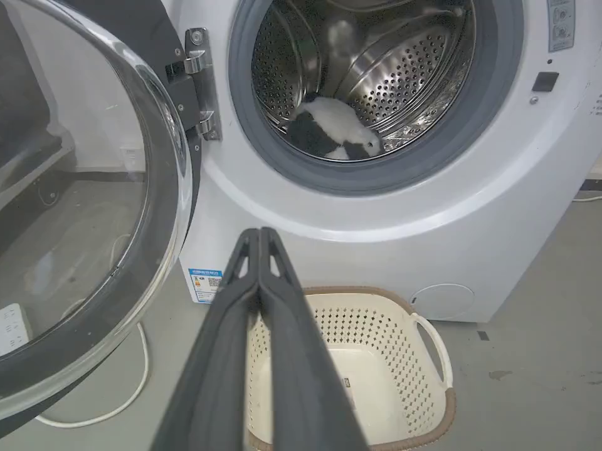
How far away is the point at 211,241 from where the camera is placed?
0.530 meters

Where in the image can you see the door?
(20, 206)

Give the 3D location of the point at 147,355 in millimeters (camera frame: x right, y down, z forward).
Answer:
(-308, 263, 583)

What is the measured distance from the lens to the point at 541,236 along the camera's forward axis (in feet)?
1.626

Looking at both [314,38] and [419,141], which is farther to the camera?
[314,38]

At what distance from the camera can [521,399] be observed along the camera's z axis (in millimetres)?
565

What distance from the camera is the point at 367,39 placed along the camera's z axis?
671 mm

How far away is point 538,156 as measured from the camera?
0.416 meters

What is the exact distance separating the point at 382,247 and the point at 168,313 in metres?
0.481

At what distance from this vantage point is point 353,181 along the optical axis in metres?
0.470

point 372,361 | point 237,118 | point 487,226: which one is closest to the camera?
point 237,118

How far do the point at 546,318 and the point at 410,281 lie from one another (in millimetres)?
355

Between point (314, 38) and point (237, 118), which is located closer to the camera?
point (237, 118)

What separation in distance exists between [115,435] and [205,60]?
607 millimetres

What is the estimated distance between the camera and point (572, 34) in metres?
0.340

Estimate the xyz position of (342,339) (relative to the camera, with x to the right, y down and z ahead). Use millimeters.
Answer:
(79, 221, 610)

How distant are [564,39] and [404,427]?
0.556 meters

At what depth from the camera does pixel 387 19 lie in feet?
2.084
